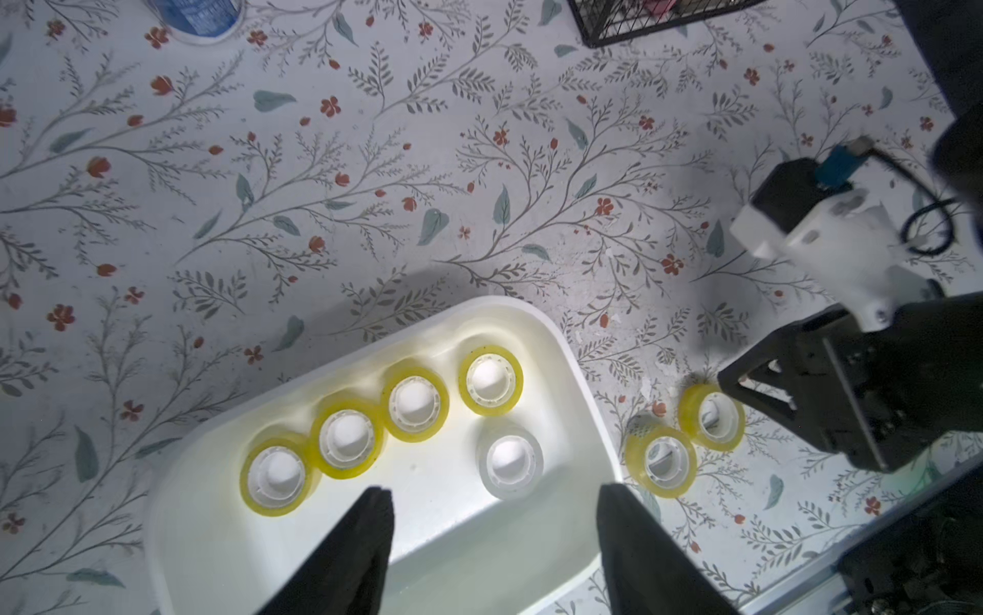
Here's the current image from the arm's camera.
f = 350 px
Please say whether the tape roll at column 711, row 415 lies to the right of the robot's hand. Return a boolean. true
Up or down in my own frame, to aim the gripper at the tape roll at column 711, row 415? down
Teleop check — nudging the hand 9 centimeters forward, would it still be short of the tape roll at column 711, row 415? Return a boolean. true
